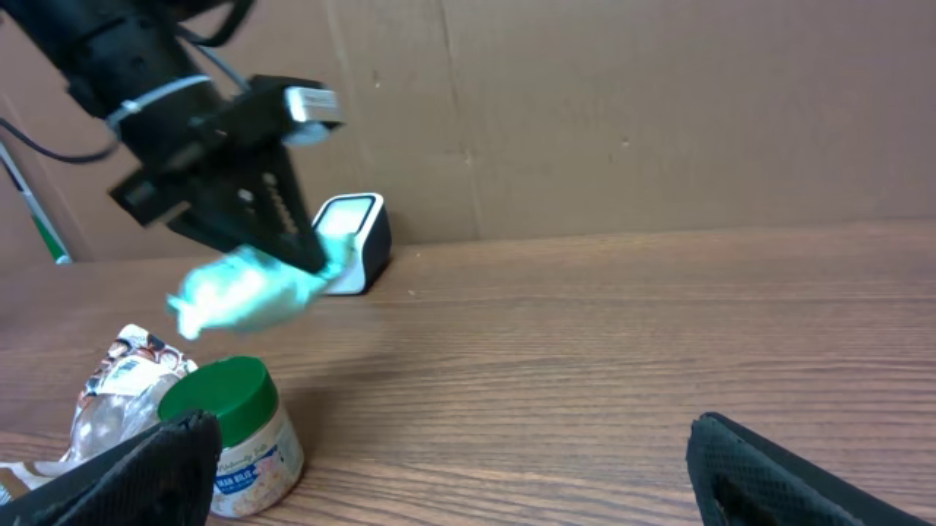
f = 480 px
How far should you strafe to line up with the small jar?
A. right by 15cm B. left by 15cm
B
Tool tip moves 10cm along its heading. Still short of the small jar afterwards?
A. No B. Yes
B
